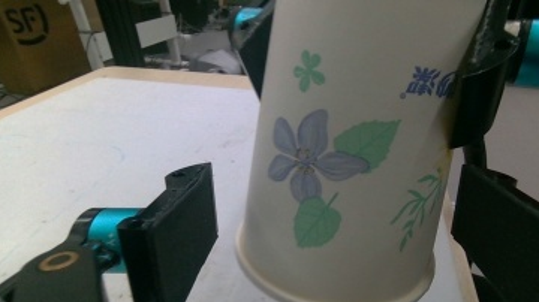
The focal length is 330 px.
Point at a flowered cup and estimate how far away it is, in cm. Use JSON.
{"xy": [352, 153], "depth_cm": 8.3}
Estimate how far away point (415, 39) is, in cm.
7.7
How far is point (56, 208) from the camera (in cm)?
26.0
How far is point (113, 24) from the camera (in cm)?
114.3
